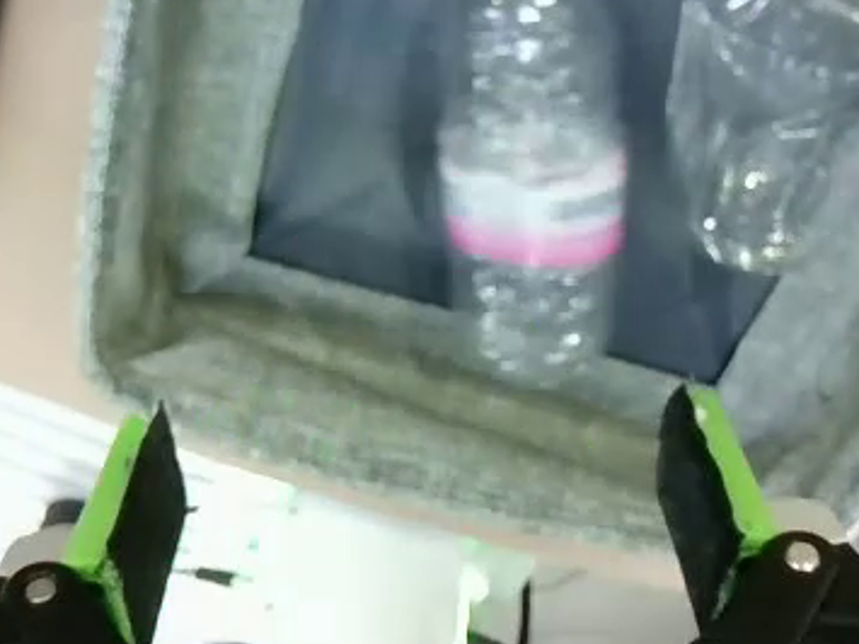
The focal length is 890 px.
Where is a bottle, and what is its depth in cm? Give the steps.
Position in the image: (533, 163)
Opposite edges: (441, 129), (620, 129)
Apparent span = 620 - 441 = 179 px
Actual span: about 5.5 cm
Distance = focal length * actual span / apparent span = 890 * 5.5 / 179 = 27.3 cm
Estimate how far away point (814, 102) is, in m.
0.259
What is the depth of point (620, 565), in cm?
41.6
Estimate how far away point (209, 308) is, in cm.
33.5
